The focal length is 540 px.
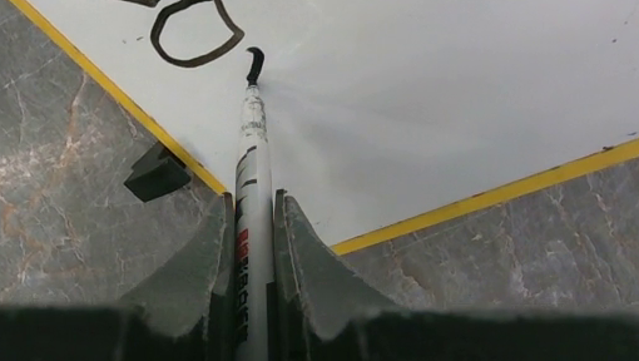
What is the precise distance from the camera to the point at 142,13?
174mm

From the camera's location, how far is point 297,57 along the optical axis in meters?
0.169

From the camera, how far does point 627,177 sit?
1.033ft

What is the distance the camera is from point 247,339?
4.02 inches

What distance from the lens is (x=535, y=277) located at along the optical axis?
0.318m

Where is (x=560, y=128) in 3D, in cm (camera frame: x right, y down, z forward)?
(6.9, -1.5, 16.2)

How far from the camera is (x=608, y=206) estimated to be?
0.317 m

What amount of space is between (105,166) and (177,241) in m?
0.048

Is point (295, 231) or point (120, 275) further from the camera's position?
point (120, 275)

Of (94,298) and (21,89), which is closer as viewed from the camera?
(21,89)

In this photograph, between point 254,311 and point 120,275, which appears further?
point 120,275

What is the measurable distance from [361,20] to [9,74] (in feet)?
0.498

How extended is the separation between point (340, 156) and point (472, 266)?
0.472 ft

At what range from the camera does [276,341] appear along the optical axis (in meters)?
0.102

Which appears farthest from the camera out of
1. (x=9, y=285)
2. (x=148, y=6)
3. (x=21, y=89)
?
(x=9, y=285)

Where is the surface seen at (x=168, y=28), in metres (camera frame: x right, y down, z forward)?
(-0.051, -0.051, 0.175)

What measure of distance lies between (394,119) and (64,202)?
0.495 feet

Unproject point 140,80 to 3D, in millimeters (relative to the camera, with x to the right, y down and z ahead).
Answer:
(-67, -37, 195)

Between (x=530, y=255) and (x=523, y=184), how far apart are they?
146 mm

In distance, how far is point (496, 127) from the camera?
0.168m

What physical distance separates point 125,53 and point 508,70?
0.128 metres

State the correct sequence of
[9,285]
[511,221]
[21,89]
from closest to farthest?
[21,89] → [9,285] → [511,221]

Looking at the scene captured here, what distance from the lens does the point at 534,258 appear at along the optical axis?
314mm
